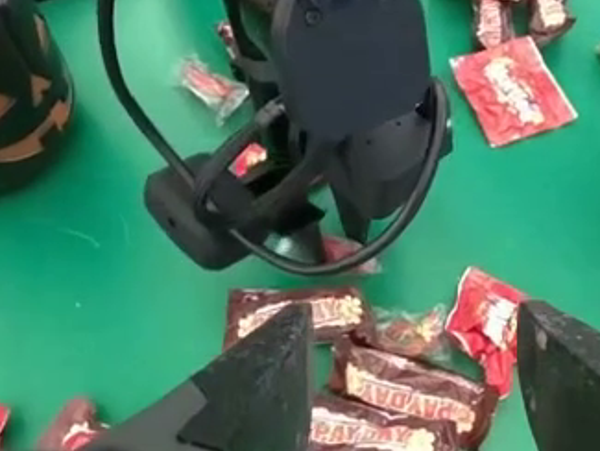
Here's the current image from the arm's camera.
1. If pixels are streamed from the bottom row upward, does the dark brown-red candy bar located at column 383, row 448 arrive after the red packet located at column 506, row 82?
No.
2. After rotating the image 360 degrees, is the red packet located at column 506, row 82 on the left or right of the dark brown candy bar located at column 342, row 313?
Right.
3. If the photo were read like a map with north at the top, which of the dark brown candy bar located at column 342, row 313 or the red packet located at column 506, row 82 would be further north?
The red packet.
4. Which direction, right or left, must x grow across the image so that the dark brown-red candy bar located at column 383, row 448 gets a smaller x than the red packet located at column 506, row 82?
Right.
